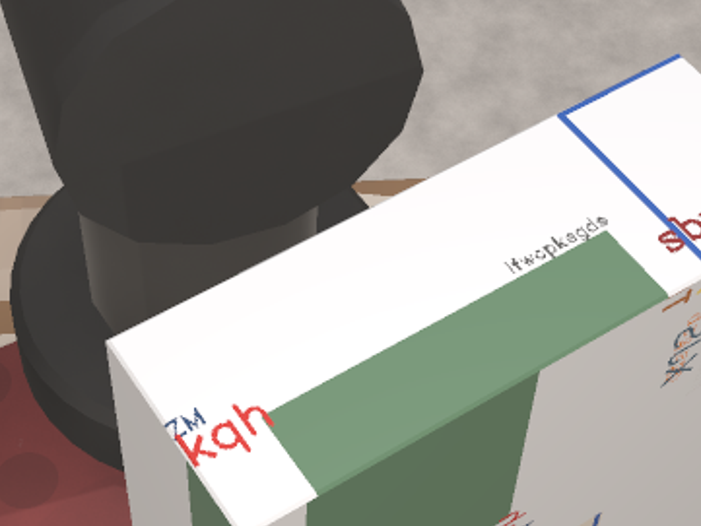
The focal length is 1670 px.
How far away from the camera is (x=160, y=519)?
1.309ft

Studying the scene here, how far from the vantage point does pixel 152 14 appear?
40.1 cm

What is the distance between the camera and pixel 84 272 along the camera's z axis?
0.581m

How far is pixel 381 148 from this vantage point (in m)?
0.474

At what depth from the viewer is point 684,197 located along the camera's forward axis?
0.395 m

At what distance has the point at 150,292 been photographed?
0.530 m

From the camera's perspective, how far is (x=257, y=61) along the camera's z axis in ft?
1.402

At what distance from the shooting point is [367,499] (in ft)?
1.182

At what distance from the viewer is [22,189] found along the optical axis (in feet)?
6.010
